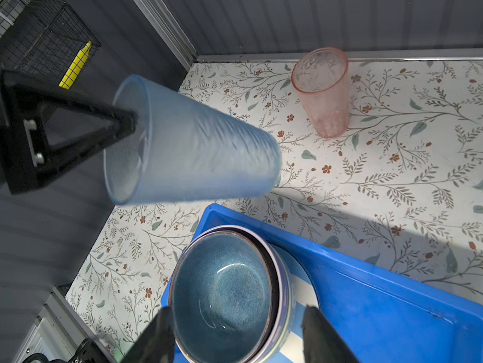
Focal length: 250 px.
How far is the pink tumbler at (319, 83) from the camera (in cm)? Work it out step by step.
Actual size ≈ 14.1 cm
Edge pixels: (318, 49), (323, 137)
Size in the image = √((323 − 318)² + (137 − 49)²) = 88 px
Distance = focal length × actual size ÷ size in the image = 250 × 14.1 ÷ 88 = 40.1 cm
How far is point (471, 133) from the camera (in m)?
0.380
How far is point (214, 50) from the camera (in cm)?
78.1
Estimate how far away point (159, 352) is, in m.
0.069
